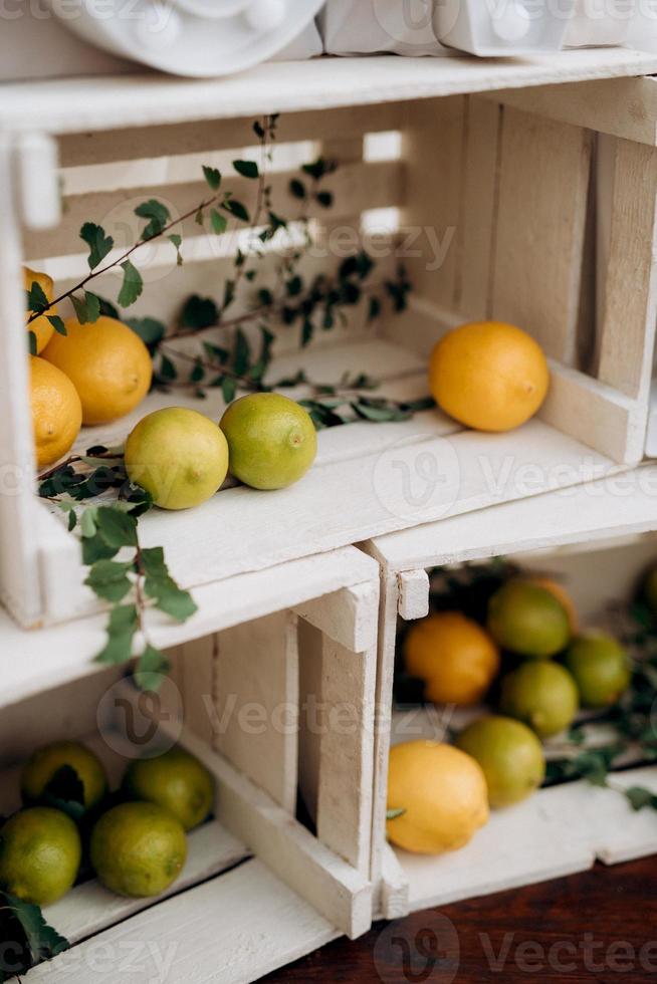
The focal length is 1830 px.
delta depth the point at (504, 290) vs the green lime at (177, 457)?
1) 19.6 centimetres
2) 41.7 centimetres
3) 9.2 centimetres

1

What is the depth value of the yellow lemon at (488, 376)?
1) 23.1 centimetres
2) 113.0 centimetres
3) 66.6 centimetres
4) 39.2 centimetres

2

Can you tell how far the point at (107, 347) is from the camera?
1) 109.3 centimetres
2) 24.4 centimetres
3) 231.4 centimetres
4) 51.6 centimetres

1

